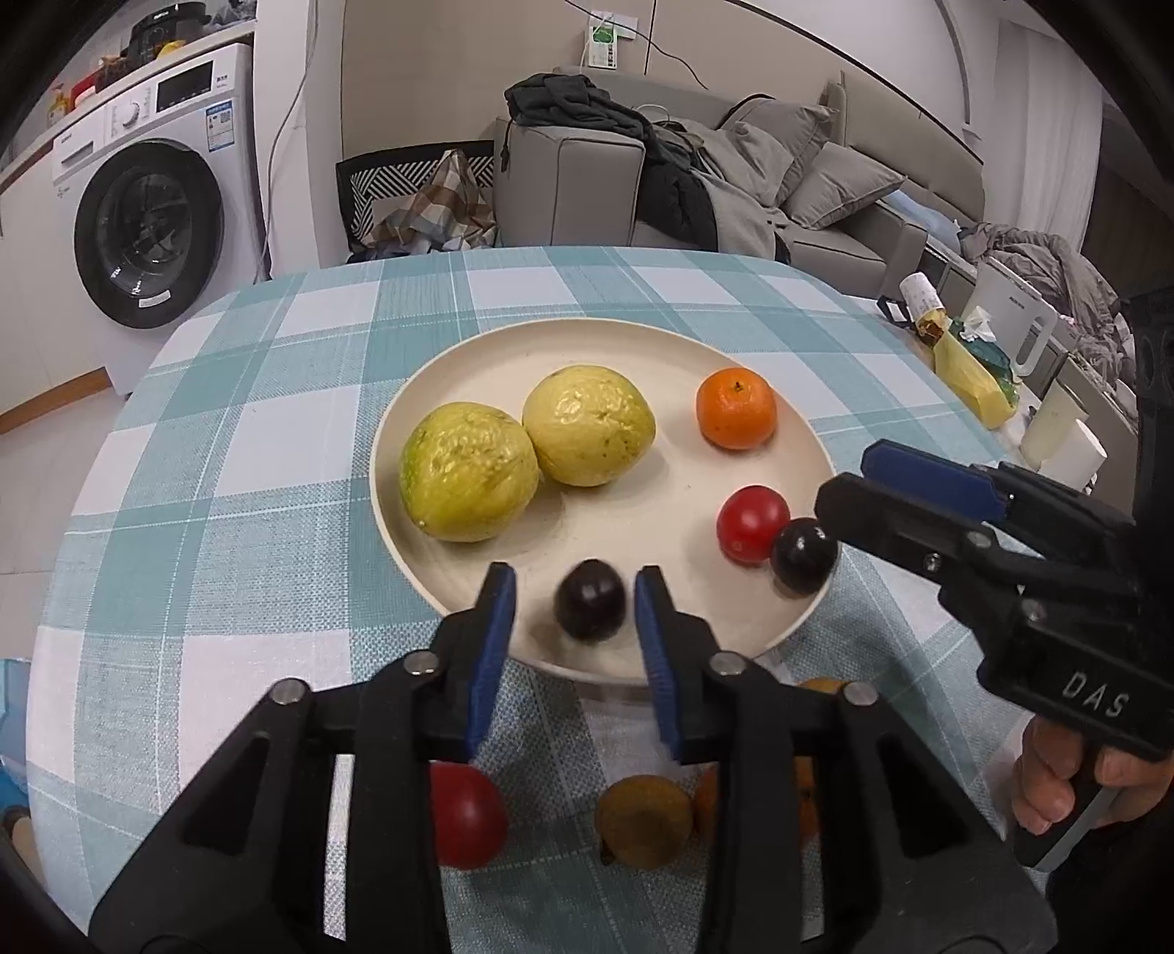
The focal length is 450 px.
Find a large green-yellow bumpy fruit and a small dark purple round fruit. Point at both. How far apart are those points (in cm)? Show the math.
Large green-yellow bumpy fruit: at (467, 461), depth ≈ 13.4 cm
Small dark purple round fruit: at (588, 601), depth ≈ 12.0 cm
Difference in the image plane ≈ 5.3 cm
Depth difference = 13.4 − 12.0 = 1.4 cm
Straight-line distance = √(difference in the image plane² + depth difference²) = √(5.3² + 1.4²) = 5.5 cm
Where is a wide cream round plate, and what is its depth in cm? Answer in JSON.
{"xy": [654, 514], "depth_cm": 18.3}
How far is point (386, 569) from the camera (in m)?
0.156
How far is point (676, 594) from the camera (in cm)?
15.8
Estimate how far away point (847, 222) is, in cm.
119.7
